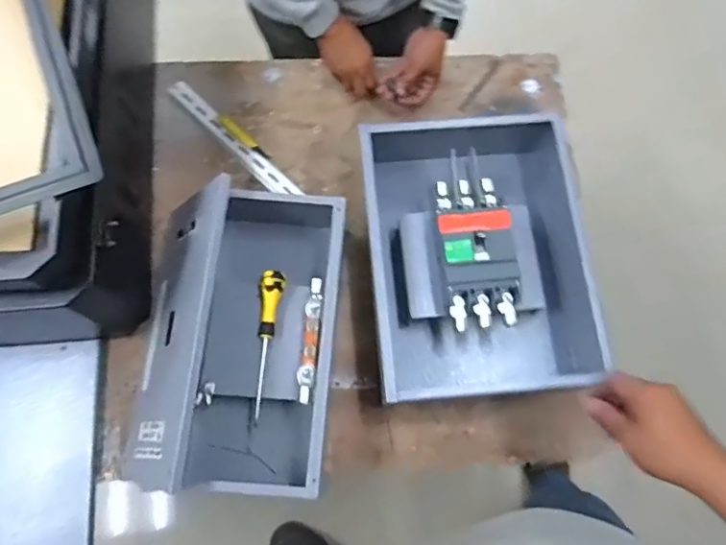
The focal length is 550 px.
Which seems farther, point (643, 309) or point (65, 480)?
point (643, 309)

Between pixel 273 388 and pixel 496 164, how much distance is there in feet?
1.672

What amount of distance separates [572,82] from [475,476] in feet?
4.998

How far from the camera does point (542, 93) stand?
0.969 m

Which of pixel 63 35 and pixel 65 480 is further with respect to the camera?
pixel 65 480

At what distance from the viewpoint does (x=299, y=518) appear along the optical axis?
1317mm

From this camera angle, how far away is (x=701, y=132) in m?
1.873

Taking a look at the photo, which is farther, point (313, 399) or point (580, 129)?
point (580, 129)

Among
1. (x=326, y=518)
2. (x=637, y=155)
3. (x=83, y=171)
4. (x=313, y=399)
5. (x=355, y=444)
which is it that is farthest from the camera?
(x=637, y=155)

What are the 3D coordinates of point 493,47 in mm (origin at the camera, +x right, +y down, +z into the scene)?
(512, -887, 2176)

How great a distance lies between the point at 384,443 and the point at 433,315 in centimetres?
20.3

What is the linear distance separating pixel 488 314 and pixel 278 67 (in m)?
0.565

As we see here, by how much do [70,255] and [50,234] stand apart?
3.1 cm

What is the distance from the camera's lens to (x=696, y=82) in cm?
183.4

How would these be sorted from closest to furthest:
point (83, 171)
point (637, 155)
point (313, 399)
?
point (83, 171)
point (313, 399)
point (637, 155)

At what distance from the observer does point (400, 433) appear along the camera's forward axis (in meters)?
0.822

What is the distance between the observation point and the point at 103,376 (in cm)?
82.0

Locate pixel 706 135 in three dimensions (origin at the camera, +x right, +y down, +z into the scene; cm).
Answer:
(116.0, -46.2, 186.7)

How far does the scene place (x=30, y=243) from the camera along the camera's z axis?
66.0cm

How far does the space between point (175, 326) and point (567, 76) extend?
1.869m

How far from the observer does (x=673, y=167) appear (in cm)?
198.6

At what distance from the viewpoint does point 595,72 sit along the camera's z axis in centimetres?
202.6

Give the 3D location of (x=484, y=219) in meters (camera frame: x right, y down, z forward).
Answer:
(0.171, -0.075, 0.776)
